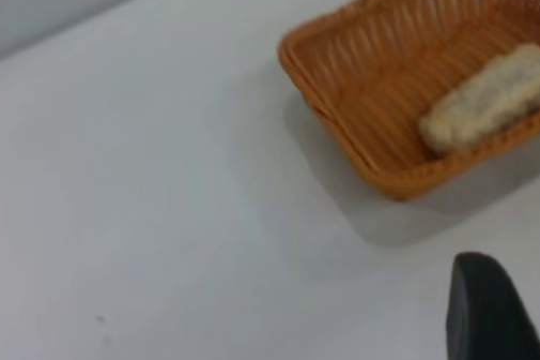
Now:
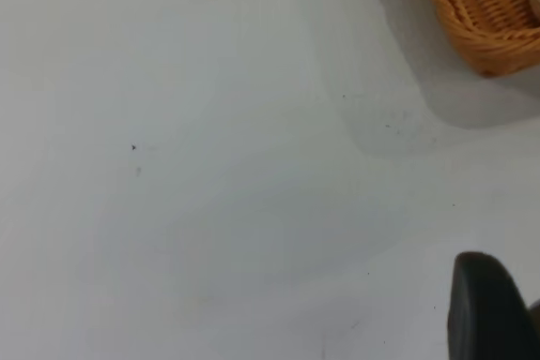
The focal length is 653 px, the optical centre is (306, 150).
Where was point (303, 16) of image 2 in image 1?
[238, 175]
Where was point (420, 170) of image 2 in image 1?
[362, 295]
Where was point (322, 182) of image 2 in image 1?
[279, 321]
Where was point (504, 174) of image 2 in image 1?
[431, 286]
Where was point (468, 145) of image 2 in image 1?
[398, 265]
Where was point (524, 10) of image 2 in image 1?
[420, 145]
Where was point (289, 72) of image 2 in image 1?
[233, 226]
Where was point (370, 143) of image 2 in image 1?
[314, 277]
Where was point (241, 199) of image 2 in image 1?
[208, 351]
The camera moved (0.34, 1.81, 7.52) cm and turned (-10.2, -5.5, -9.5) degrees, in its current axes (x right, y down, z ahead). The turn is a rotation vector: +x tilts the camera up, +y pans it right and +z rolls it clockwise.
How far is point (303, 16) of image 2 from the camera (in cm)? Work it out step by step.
Same point in image 1: (238, 175)
Lens distortion: small
Corrected for the turn = (238, 175) rotated by (10.2, 5.5, 9.5) degrees = (307, 52)
Shift in y = 52 − 16 = 36 px
Pixels from centre = 52 − 150 = -98 px
Depth = (focal length × move down − pixels from centre × move ahead) ÷ shift = (653 × 1.81 − (-98) × 7.52) ÷ 36 = (1181.93 − (-736.96)) ÷ 36 = 1918.89 ÷ 36 = 53.3 cm
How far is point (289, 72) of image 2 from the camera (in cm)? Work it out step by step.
Same point in image 1: (233, 226)
Lens distortion: small
Corrected for the turn = (233, 226) rotated by (10.2, 5.5, 9.5) degrees = (294, 102)
Shift in y = 102 − 72 = 30 px
Pixels from centre = 102 − 150 = -48 px
Depth = (focal length × move down − pixels from centre × move ahead) ÷ shift = (653 × 1.81 − (-48) × 7.52) ÷ 30 = (1181.93 − (-360.96)) ÷ 30 = 1542.89 ÷ 30 = 51.4 cm
